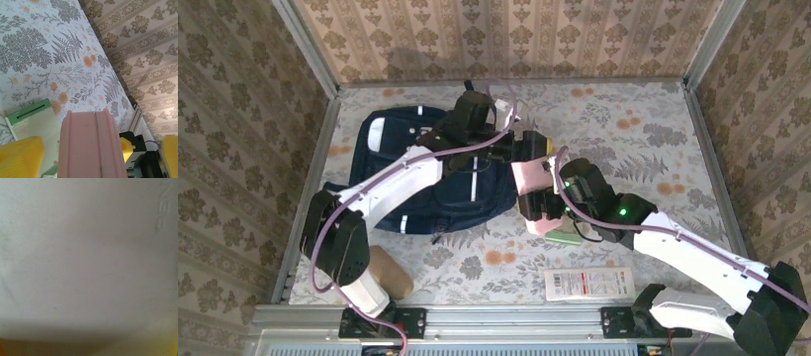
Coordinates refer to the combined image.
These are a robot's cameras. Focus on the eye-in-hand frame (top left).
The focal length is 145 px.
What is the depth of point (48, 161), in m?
0.277
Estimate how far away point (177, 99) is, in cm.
62.1
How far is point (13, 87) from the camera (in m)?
0.287
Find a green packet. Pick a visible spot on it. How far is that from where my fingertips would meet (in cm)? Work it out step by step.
Where the fingertips would meet: at (102, 141), depth ≈ 9.4 cm
Green packet: at (35, 124), depth ≈ 28.5 cm
Forward = object depth - fingertip depth = 28.5 - 9.4 = 19.1 cm
Right of the fingertips ≈ -12.9 cm
Down from the fingertips ≈ 3.6 cm
Distance = √(forward² + right² + down²) = √(19.1² + (-12.9)² + 3.6²) = 23.3 cm
